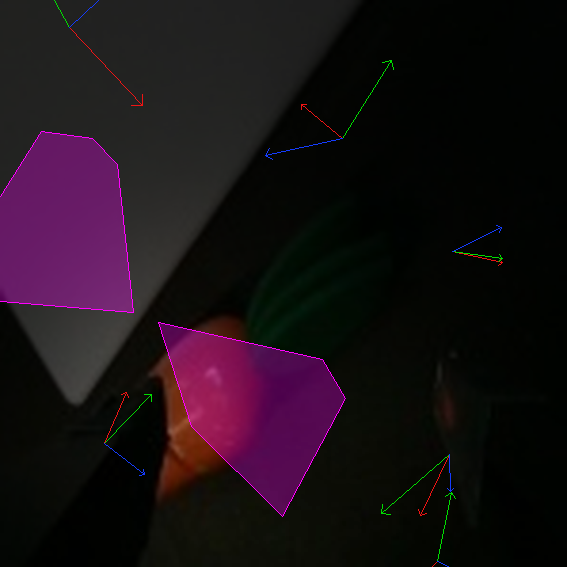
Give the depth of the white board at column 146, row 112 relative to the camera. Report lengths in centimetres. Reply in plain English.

The white board at column 146, row 112 has a depth from the camera of 21.4 cm.

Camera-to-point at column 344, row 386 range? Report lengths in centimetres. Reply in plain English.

The point at column 344, row 386 appears at a camera distance of 20.2 cm.

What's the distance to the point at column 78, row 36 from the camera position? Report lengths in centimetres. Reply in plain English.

From the viewpoint of this photo, the point at column 78, row 36 is 22.0 cm away.

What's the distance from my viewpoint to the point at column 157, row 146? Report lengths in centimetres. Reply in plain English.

Along the camera's viewing axis, the point at column 157, row 146 is 21.5 cm out.

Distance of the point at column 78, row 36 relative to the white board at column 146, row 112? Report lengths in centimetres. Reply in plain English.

Between the white board at column 146, row 112 and the point at column 78, row 36, the distance is 3.5 cm.

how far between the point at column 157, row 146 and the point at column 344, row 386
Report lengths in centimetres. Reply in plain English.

distance from the point at column 157, row 146 to the point at column 344, row 386 is roughly 9.2 cm

